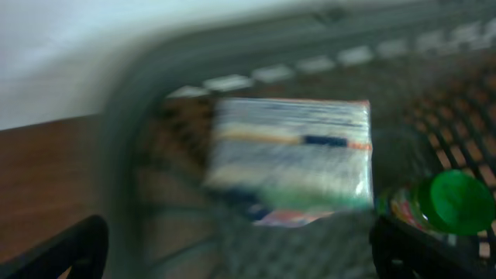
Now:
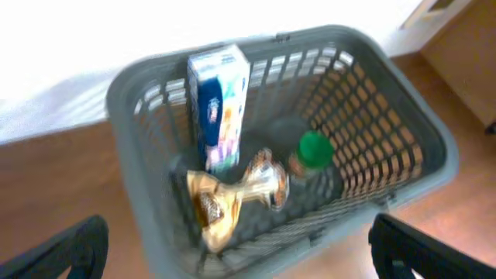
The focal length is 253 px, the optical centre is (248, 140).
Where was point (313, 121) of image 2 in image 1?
[433, 137]
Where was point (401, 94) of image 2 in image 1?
out of view
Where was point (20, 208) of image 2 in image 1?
[27, 216]
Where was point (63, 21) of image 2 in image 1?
out of view
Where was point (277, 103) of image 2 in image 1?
[385, 104]
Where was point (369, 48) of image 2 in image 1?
out of view
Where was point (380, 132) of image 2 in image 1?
out of view
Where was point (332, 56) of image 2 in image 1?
out of view
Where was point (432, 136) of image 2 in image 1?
out of view
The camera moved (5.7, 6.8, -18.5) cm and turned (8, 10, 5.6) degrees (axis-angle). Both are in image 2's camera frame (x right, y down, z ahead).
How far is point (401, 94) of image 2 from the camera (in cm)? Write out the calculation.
In image 1: out of view, so can't triangulate
Depth by eye ≈ 40.3 cm
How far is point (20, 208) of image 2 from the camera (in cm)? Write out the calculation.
In image 1: (27, 216)
Lens distortion: small
With the camera's turn undone = (27, 216) rotated by (-8, -10, -5.6) degrees = (-73, 308)
Disparity in y = 308 − 208 = 100 px
Pixels from centre = 308 − 140 = 168 px
Depth = (focal length × move down − pixels from centre × move ahead) / disparity = (253 × 6.8 − 168 × (-18.5)) / 100 = (1720.4 − (-3108)) / 100 = 4828.4 / 100 = 48.3 cm
